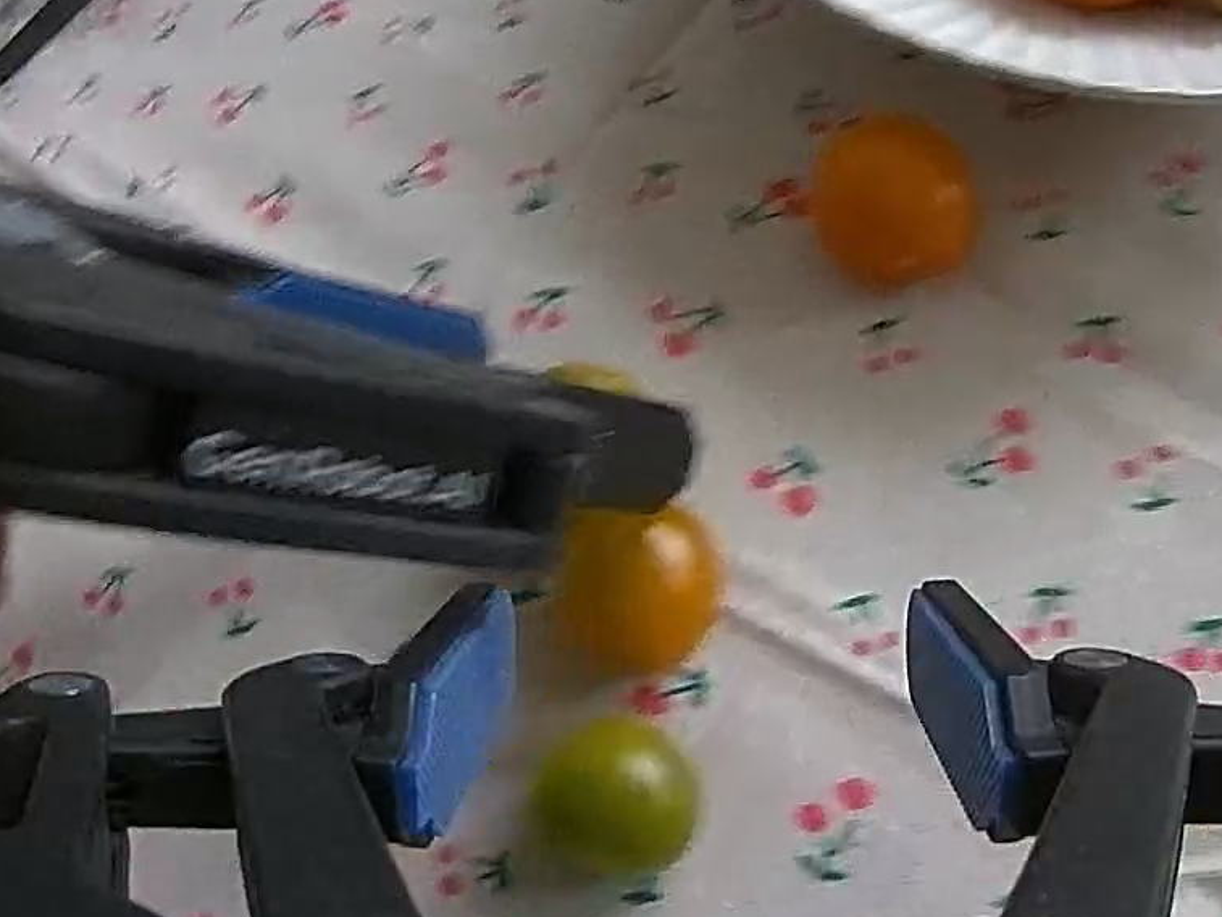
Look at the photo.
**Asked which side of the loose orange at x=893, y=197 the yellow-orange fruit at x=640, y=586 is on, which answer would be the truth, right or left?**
left

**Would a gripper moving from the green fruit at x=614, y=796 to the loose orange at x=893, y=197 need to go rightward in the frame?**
yes

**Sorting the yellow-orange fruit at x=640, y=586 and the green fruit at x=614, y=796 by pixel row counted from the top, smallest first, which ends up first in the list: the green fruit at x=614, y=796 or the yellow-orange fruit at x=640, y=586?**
the yellow-orange fruit

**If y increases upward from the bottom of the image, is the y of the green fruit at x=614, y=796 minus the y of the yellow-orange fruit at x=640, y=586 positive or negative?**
negative

